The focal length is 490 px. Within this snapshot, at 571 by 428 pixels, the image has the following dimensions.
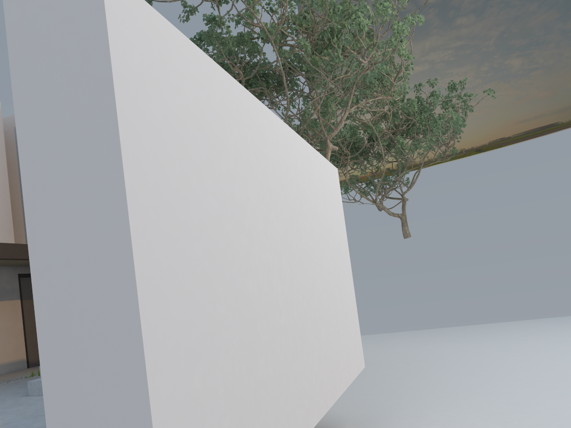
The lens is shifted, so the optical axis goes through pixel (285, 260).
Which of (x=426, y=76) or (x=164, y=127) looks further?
(x=426, y=76)

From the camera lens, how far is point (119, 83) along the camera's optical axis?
1883 mm

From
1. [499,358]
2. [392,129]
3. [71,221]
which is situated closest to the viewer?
[71,221]

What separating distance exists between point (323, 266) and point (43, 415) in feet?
10.0

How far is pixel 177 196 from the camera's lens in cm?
218

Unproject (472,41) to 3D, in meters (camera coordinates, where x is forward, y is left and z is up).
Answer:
(17.42, -6.60, 7.75)

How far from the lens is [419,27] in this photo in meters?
18.6

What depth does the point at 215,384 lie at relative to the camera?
2268 millimetres

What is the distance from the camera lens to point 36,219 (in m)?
1.96

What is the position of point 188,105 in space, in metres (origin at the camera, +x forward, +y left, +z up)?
(2.41, 0.48, 0.76)

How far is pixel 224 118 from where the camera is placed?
2820mm

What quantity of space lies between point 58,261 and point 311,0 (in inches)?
271

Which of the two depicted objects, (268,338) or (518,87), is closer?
(268,338)

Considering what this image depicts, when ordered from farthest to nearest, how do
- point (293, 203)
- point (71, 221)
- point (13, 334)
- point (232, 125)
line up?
point (13, 334) → point (293, 203) → point (232, 125) → point (71, 221)

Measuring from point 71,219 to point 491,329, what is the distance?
39.2ft

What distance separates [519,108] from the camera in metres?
16.5

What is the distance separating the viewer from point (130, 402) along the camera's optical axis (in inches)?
71.3

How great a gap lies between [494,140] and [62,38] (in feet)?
57.4

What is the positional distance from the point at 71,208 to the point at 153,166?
36cm

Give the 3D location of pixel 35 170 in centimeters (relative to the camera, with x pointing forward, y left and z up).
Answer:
(196, 100, 36)

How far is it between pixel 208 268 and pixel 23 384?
6403 mm

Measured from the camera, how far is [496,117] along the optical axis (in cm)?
1700

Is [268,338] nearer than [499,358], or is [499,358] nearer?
[268,338]
